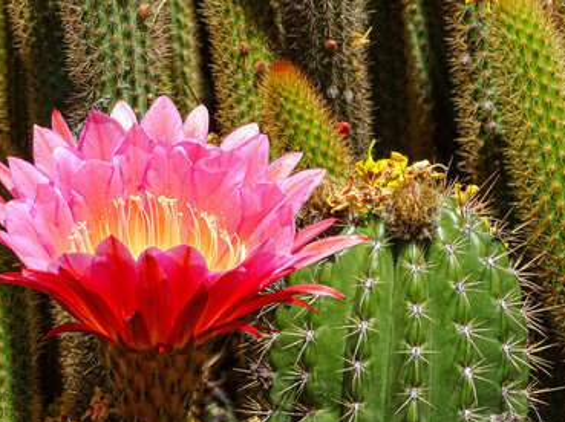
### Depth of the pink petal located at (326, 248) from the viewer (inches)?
17.0in

